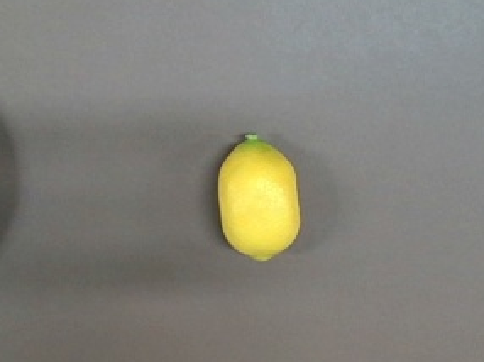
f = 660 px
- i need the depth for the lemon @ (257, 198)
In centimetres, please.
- 46.4 cm
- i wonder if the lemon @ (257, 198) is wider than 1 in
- yep
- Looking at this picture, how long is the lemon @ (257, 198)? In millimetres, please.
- 90 mm
